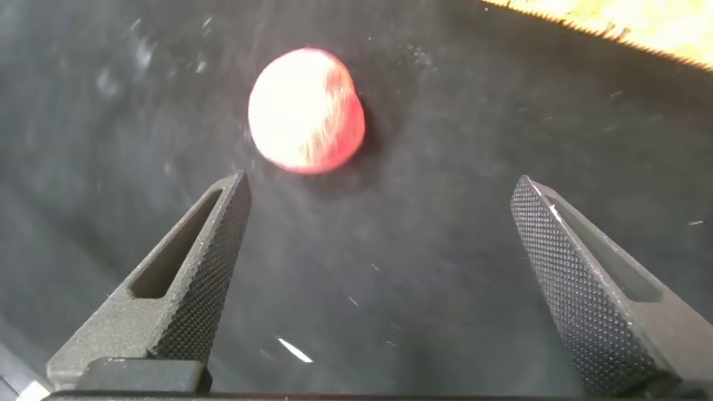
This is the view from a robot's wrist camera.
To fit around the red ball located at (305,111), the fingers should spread 66 mm.
